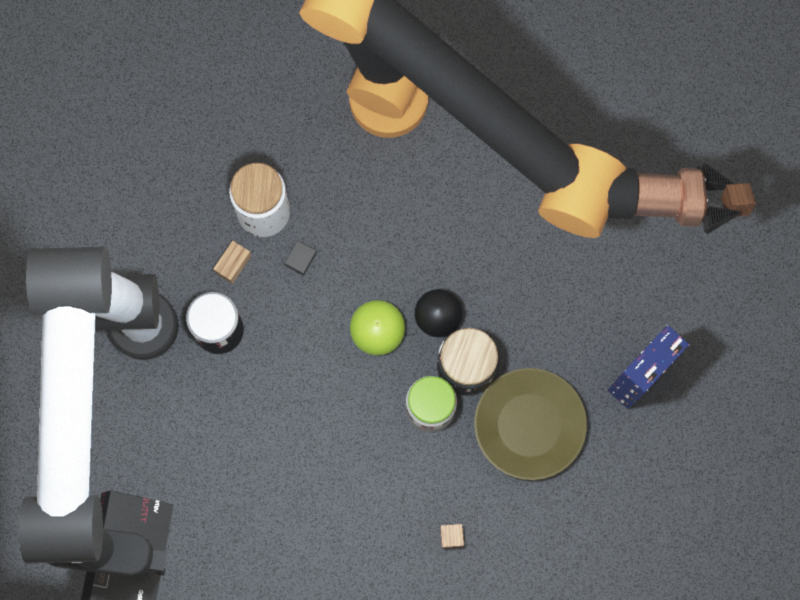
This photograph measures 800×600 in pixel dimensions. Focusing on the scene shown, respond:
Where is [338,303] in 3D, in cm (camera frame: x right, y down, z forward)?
(-9.2, 0.5, 260.6)

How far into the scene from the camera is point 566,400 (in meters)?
2.566

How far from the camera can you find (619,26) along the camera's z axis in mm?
2692

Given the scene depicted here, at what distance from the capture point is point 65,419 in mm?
1978

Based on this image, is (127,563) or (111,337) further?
(111,337)

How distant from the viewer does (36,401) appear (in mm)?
2576

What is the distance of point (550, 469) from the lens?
2.541 metres

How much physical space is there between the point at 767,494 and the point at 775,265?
34.5 centimetres

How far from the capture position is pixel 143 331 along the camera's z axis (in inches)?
97.83

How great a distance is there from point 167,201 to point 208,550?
0.529 meters

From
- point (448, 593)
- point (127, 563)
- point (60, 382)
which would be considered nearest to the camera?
point (60, 382)

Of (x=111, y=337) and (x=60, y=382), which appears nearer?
(x=60, y=382)

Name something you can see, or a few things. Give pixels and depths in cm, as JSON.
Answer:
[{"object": "cube", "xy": [452, 536], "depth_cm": 251.1}, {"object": "jar", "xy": [430, 404], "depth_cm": 248.1}]

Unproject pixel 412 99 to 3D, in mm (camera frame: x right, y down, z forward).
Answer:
(19, -303, 2631)

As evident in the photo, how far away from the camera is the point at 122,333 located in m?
2.561

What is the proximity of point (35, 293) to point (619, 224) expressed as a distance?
1015mm

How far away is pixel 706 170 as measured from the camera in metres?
2.425

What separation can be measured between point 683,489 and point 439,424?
1.241 feet
